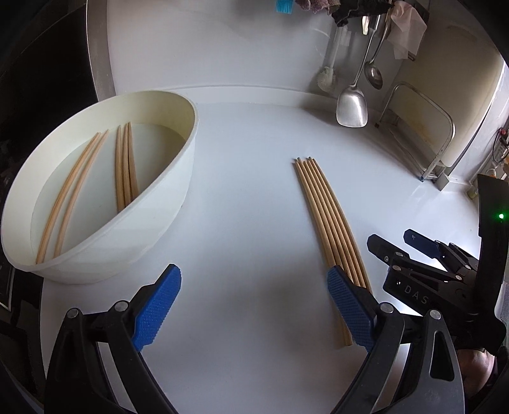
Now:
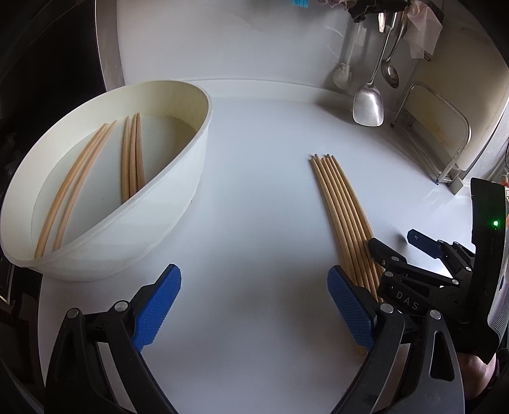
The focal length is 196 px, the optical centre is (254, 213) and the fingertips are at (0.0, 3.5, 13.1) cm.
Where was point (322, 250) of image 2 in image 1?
[308, 251]
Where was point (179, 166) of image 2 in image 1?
[170, 175]
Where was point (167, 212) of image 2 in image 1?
[161, 217]
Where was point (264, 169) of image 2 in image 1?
[249, 174]
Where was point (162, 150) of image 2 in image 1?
[153, 158]
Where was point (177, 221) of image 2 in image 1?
[170, 224]
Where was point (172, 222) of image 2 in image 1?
[165, 226]
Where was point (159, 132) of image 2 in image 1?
[150, 140]
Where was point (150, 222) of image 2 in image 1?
[145, 226]
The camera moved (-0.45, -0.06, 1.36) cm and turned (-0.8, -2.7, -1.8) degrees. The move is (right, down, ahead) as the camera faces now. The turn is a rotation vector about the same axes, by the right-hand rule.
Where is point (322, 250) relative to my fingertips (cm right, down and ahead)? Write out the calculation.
Match in image 1: (308, 251)
Lens distortion: small
With the camera's turn undone = (308, 251) rotated by (0.8, 2.7, 1.8) degrees = (317, 251)
Shift in x = 317 − 322 = -5 px, too small to triangulate
Estimated depth ≈ 17.4 cm
Right of the camera ≈ 6.4 cm
Down from the camera ≈ 3.5 cm
Offset = (right, down, depth) − fingertips = (6.4, 3.5, 17.4) − (0.0, 3.5, 13.1) = (6.4, 0.0, 4.3) cm
Between the fingers? no
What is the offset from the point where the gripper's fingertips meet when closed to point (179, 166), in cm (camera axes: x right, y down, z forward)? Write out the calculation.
Match in image 1: (170, 175)
Lens distortion: small
With the camera's turn undone = (170, 175) rotated by (0.8, 2.7, 1.8) degrees = (182, 170)
Shift in y = 170 − 166 = 4 px, too small to triangulate
Estimated depth ≈ 11.2 cm
Right of the camera ≈ -4.6 cm
Down from the camera ≈ -2.9 cm
Offset = (right, down, depth) − fingertips = (-4.6, -2.9, 11.2) − (0.0, 3.5, 13.1) = (-4.6, -6.4, -1.9) cm
Between the fingers? no
